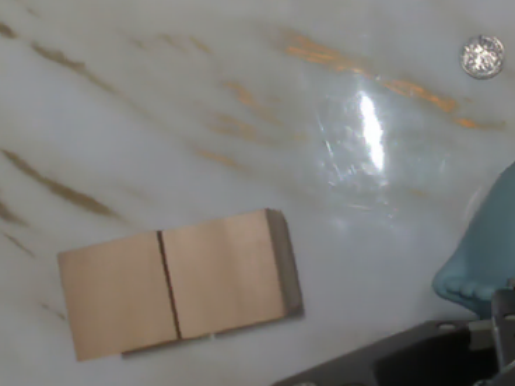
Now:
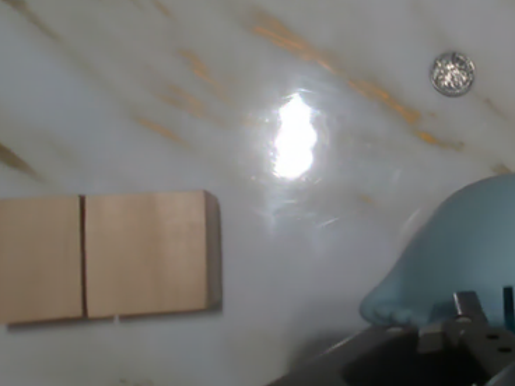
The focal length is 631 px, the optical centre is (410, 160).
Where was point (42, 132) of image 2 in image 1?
[119, 178]
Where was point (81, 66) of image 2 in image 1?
[142, 113]
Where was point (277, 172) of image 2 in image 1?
[332, 180]
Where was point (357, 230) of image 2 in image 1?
[415, 222]
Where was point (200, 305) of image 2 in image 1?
[280, 314]
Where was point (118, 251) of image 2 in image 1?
[198, 275]
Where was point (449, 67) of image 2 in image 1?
[478, 51]
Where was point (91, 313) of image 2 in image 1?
[185, 335]
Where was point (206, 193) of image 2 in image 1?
[268, 211]
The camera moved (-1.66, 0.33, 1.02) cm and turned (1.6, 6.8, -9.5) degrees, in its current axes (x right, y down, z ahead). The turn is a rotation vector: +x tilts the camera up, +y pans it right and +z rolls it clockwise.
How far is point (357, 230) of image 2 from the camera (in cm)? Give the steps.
Same point in image 1: (415, 222)
Lens distortion: small
Without the rotation = (415, 222) rotated by (-1.6, -6.8, 9.5) degrees = (328, 234)
Parallax in x = 328 − 357 = -29 px
Pixels from centre = 328 − 410 = -82 px
Depth = (focal length × move right − pixels from centre × move ahead) ÷ parallax = (631 × (-1.66) − (-82) × 1.02) ÷ (-29) = (-1047.46 − (-83.64)) ÷ (-29) = -963.82 ÷ (-29) = 33.2 cm
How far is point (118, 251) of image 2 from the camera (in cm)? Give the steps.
Same point in image 1: (198, 275)
Lens distortion: small
Without the rotation = (198, 275) rotated by (-1.6, -6.8, 9.5) degrees = (91, 254)
Parallax in x = 91 − 118 = -27 px
Pixels from centre = 91 − 410 = -319 px
Depth = (focal length × move right − pixels from centre × move ahead) ÷ parallax = (631 × (-1.66) − (-319) × 1.02) ÷ (-27) = (-1047.46 − (-325.38)) ÷ (-27) = -722.08 ÷ (-27) = 26.7 cm
